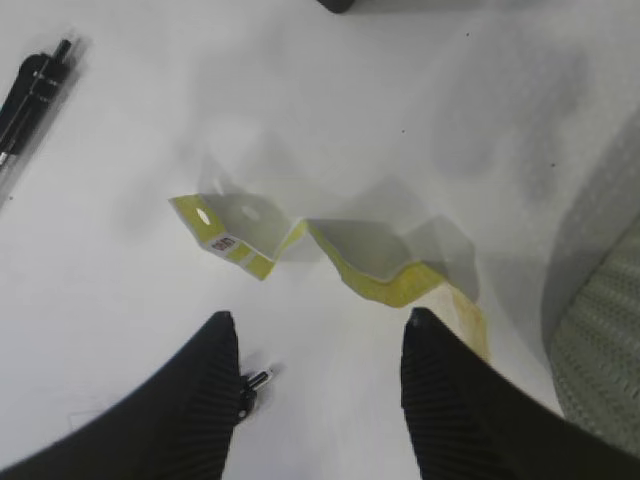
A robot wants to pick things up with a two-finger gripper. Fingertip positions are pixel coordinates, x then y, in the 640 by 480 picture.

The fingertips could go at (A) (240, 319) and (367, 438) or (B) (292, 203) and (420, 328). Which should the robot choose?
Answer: B

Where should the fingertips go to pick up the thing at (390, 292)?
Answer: [[352, 307], [374, 240]]

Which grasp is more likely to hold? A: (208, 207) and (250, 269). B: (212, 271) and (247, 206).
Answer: B

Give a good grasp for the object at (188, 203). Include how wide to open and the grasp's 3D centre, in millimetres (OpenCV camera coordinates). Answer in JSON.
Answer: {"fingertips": [[204, 261], [248, 213]], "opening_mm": 27, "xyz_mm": [-39, 7, 201]}

